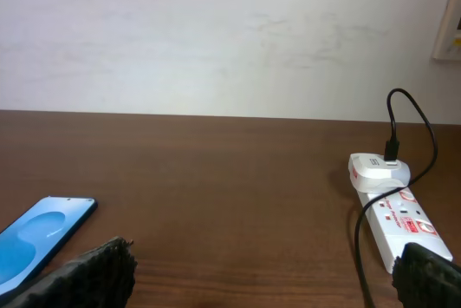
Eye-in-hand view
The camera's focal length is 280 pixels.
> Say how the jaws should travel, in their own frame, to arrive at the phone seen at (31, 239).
256 millimeters left, 142 millimeters down and 161 millimeters forward.
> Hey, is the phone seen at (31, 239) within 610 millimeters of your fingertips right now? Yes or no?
Yes.
